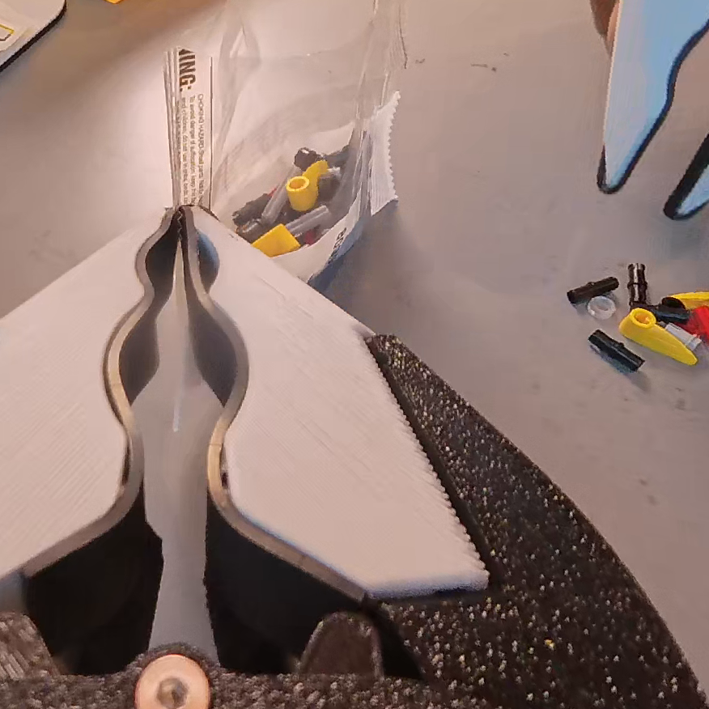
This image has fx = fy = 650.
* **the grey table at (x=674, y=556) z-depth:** 21 centimeters
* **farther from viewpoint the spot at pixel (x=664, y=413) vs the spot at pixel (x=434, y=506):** the spot at pixel (x=664, y=413)
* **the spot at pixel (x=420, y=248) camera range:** 25 centimeters
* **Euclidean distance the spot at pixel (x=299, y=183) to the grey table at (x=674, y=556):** 14 centimeters
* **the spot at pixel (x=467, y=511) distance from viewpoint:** 8 centimeters
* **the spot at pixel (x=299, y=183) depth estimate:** 20 centimeters
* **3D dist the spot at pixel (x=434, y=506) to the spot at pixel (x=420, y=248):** 18 centimeters
